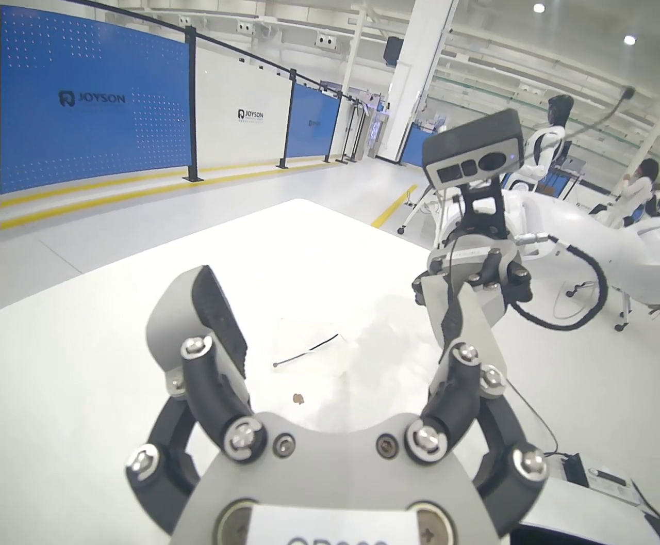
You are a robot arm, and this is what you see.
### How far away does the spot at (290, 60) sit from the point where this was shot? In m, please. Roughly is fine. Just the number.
4.8

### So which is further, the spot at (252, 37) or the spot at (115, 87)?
spot at (252, 37)

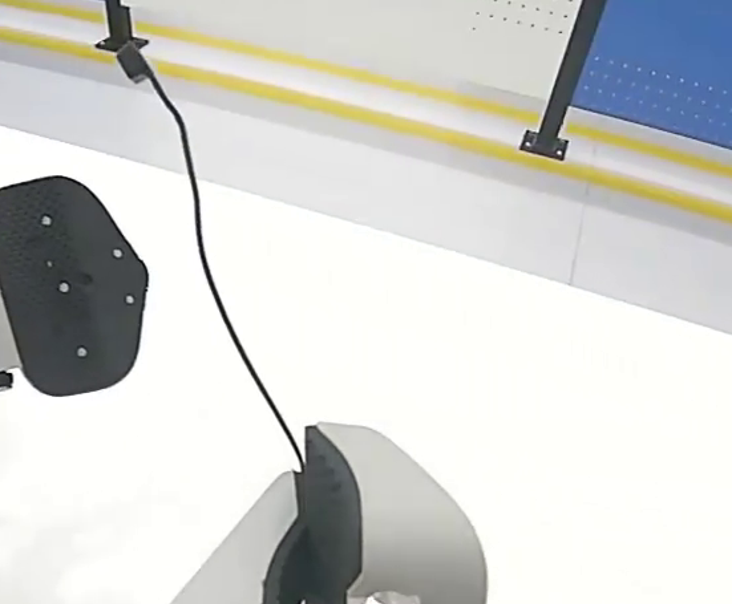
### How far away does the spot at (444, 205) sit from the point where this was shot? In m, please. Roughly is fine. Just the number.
1.9

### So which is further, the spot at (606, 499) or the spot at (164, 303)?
spot at (164, 303)

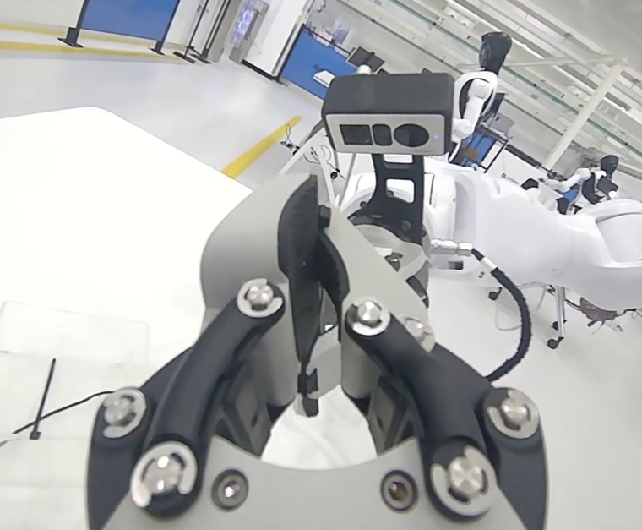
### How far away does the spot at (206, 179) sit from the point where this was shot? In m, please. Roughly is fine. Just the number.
0.7

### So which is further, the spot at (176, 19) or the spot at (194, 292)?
spot at (176, 19)

